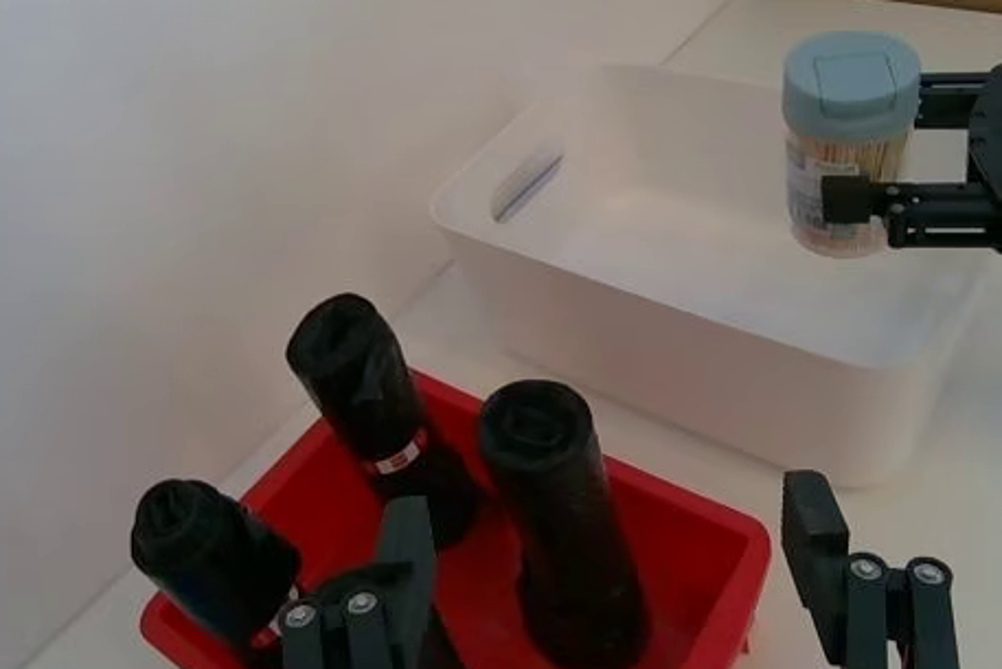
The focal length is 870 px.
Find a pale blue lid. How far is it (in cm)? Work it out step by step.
Location: (854, 82)
Endpoints: (786, 81), (917, 90)
Span in pixels = √((917 − 786)² + (90 − 81)²) = 131 px
True span ≈ 4.8 cm
Depth = focal length × true span / span in pixels = 870 × 4.8 / 131 = 31.9 cm
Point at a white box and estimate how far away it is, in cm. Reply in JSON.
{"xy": [619, 235], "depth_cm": 63.9}
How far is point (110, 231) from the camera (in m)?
0.438
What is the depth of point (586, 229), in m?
0.645
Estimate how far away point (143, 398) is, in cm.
47.8
